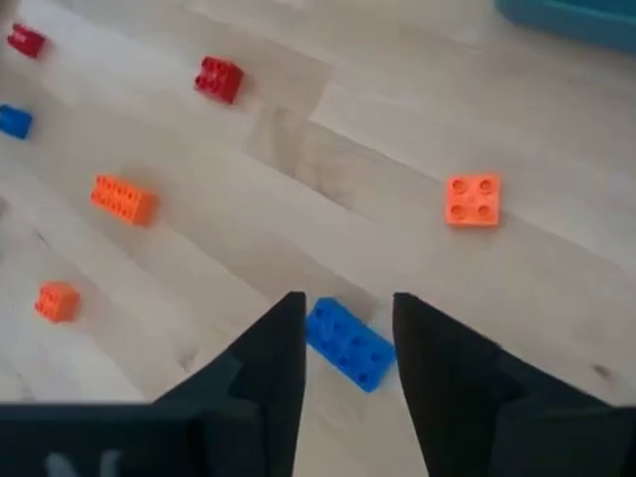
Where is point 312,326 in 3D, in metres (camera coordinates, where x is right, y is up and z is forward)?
(-0.005, -0.063, 0.308)

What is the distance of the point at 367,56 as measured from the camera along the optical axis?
0.33 m

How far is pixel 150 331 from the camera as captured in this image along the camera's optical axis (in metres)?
0.39

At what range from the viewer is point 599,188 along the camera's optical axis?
0.860 ft

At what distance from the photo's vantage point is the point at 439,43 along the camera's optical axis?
12.29 inches

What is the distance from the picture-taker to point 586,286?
259 mm

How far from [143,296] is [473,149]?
312 millimetres

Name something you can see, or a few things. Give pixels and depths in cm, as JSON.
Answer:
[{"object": "blue oblong block", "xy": [350, 343], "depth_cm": 29.1}, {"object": "red square block", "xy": [220, 80], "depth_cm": 36.9}, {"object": "orange square block", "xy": [471, 200], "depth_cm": 27.5}, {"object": "orange oblong block", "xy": [123, 199], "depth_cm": 39.9}]

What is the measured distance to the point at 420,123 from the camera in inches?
12.25

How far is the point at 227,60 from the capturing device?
0.39m

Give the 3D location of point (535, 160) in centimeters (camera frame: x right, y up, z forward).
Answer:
(14.0, 5.0, 27.8)

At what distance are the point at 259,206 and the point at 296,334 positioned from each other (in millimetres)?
289

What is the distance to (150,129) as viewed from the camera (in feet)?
1.38

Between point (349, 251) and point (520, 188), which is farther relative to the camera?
point (349, 251)

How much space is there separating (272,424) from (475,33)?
31.8cm

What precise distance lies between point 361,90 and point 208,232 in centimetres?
17.5

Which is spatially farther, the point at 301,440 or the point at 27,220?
the point at 27,220

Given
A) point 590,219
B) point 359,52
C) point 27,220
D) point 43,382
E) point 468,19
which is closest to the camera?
point 590,219
